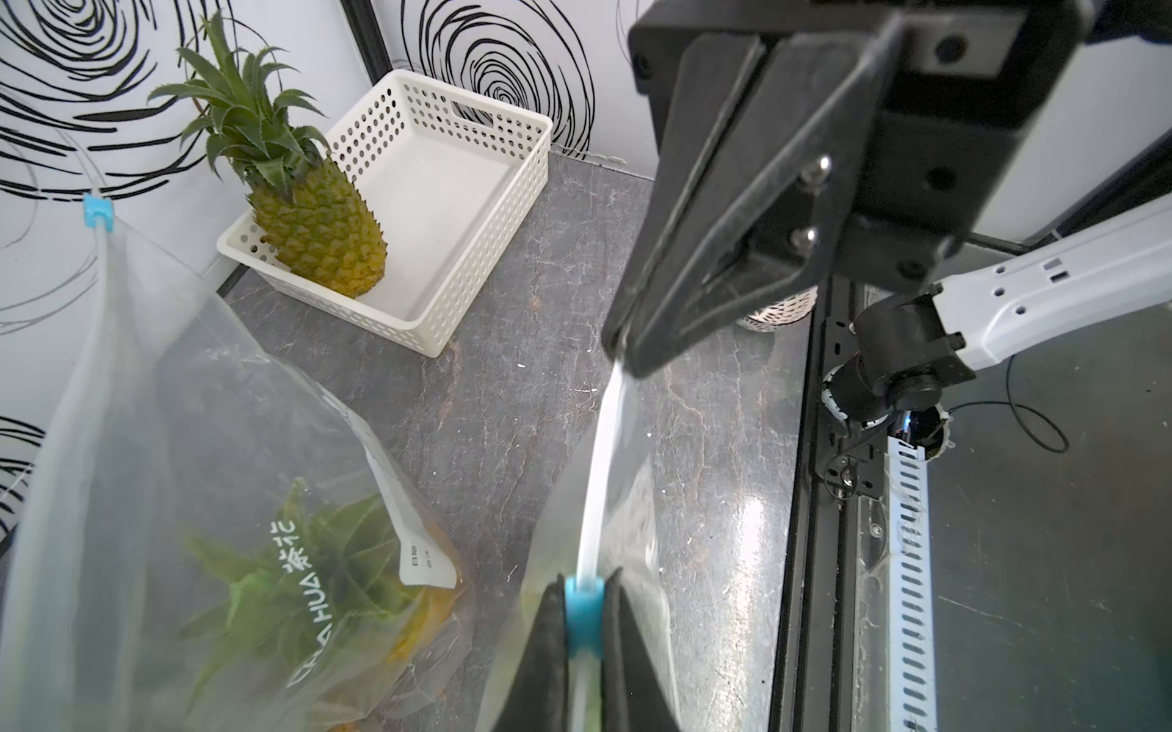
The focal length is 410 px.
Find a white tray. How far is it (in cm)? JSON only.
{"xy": [449, 176], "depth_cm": 60.1}
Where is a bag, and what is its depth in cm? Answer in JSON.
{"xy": [238, 583], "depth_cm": 15.7}
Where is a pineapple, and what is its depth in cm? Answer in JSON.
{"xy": [315, 217], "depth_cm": 40.8}
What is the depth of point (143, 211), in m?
0.445
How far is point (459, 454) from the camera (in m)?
0.433
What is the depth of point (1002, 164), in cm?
9.3
